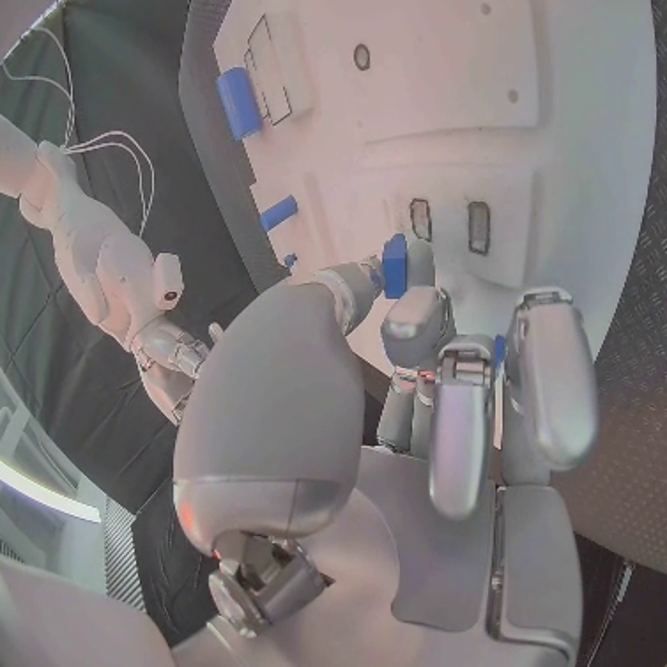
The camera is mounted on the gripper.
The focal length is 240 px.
### The surface at (398,200) is how far from the surface at (352,108) (inches)? Digits only.
2.2

### Am I right that the surface at (494,213) is closer to the camera than the surface at (352,108), or not?
yes

### For this image, determine the depth of the surface at (390,71). Give it in inches. Digits only.
3.6

### Would you say the surface at (398,200) lies more than 2 inches from where the camera is?
yes

### Is the surface at (356,119) or is the surface at (390,211) the farther one from the camera?
surface at (390,211)

